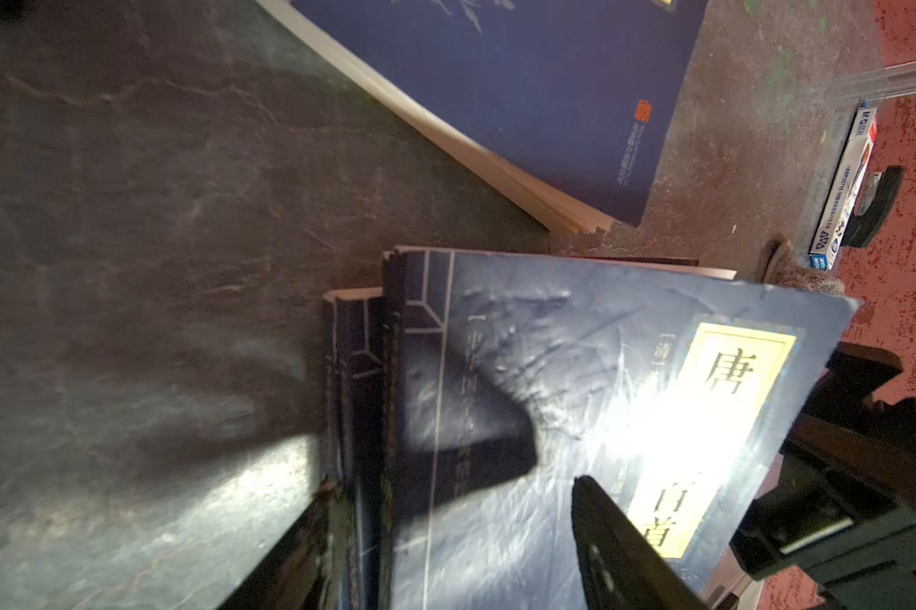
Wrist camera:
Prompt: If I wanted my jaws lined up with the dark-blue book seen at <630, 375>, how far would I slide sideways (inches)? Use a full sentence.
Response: The off-center distance of the dark-blue book seen at <630, 375> from the gripper centerline is 2.0 inches right.

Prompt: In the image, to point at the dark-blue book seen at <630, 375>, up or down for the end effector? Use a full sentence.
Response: In image space, the end effector points at the dark-blue book seen at <630, 375> after moving up.

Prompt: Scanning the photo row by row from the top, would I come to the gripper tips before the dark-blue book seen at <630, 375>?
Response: No.

